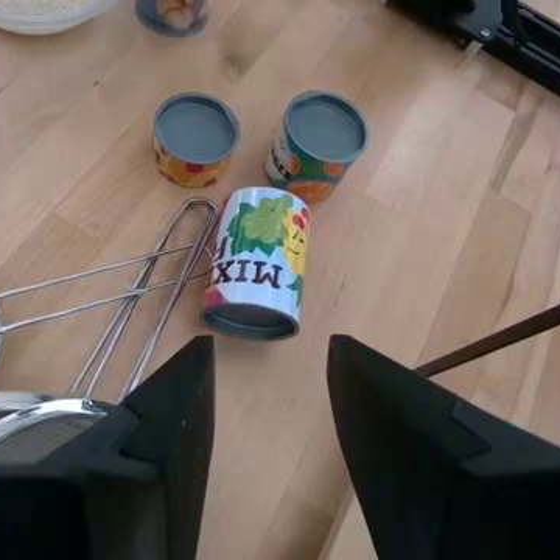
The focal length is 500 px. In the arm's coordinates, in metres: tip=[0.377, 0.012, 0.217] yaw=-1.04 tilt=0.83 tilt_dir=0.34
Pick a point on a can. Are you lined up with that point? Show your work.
Can: pixel (252, 304)
Going straight down, the gripper lands at: (170, 464)
Gap right in the image ≈ 0.036 m
Gap up in the image ≈ 0.083 m
Image right, in the arm's axes = (cos(yaw), sin(yaw)) = (cos(-1.04), sin(-1.04)) = (0.506, -0.862)
Image up, in the arm's axes = (-sin(yaw), cos(yaw)) = (0.862, 0.506)
Move = gap right * image right + gap up * image up = 0.036 * (0.506, -0.862) + 0.083 * (0.862, 0.506) = (0.090, 0.011) m
New position = tip + move = (0.377, 0.012) + (0.090, 0.011) = (0.467, 0.023) m
Distance to move = sqrt(0.090^2 + 0.011^2) = 0.091 m
Lined up (within 0.02 m)? 0.091 >= 0.02, so no
